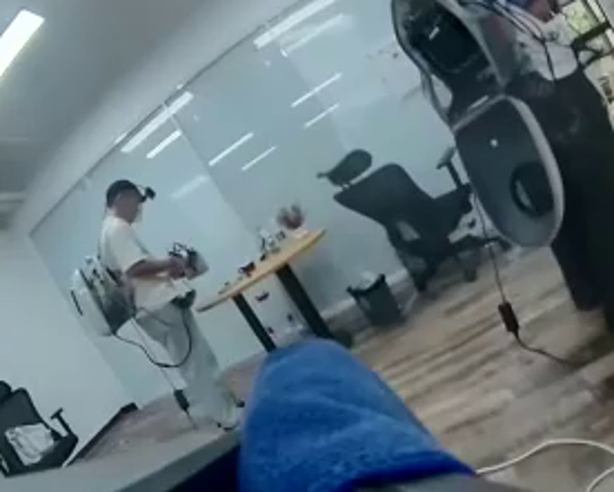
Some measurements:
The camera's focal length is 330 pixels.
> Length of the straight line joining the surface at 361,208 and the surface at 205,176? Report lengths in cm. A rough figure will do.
141 cm.
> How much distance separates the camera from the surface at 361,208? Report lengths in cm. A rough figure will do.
209 cm.
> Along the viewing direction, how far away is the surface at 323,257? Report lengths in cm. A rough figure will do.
279 cm.
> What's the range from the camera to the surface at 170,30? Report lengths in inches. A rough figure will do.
101 in.
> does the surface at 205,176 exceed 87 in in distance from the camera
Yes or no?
Yes.
